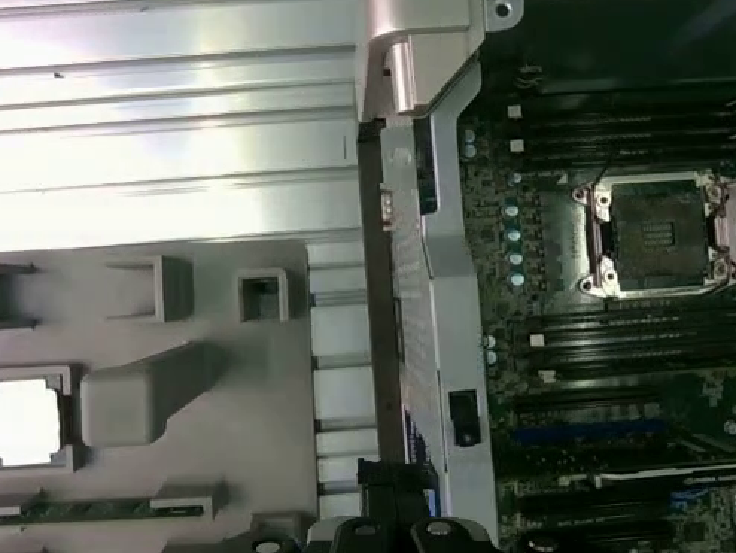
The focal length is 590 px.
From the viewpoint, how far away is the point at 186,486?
1.190ft

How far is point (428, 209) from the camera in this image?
22.5 centimetres

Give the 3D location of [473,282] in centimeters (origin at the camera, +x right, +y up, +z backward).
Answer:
(3.7, -0.2, -20.8)

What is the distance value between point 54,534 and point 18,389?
3.67 inches

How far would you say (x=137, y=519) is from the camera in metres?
0.338

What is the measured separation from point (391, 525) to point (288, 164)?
28.7 cm

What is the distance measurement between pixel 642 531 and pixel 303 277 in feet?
0.844

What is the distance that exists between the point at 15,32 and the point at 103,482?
0.292m

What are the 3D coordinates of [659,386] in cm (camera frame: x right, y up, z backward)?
(17.9, -6.8, -36.4)

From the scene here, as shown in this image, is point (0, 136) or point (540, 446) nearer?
point (540, 446)

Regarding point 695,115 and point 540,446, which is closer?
point 540,446

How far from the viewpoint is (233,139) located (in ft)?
1.226

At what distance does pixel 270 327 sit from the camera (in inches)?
14.51

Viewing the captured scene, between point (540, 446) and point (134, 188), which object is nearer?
point (540, 446)

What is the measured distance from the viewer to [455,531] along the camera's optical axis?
0.117 metres

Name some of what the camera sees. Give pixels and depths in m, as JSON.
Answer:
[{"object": "motherboard socket", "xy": [656, 237], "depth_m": 0.364}, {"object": "cpu", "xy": [24, 422], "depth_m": 0.345}, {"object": "plate", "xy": [255, 391], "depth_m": 0.367}]

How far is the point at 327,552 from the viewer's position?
115 mm

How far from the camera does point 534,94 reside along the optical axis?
364 mm
